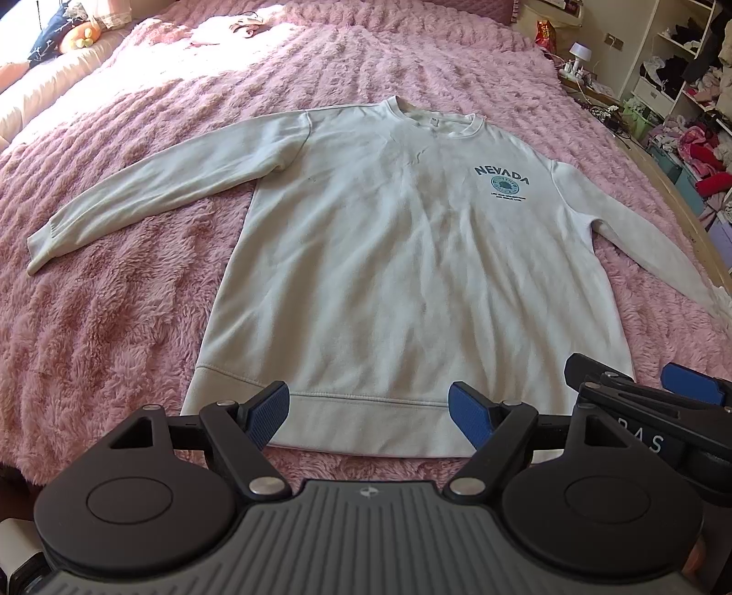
- the depth at the spot at pixel <614, 76>? Use a full sentence.
- The z-distance from the camera to the spot at pixel <614, 76> is 168.2 cm.
- From this vantage point, how far off is the spot at pixel <319, 379>? Use a full sentence.
- Measured from the camera, the spot at pixel <319, 379> is 30.8 cm away.
- Estimate depth: the spot at pixel <403, 142>. Use a full sentence.
- The range from the camera to the spot at pixel <403, 142> is 54.1 cm.
- The spot at pixel <469, 61> — depth? Use a full sentence.
- By my estimate, the spot at pixel <469, 61> is 101.9 cm from the camera.
- Distance of the spot at pixel <196, 116> from the lens? Use a full sentence.
- The distance between the lens and the spot at pixel <196, 116> is 54.8 cm.
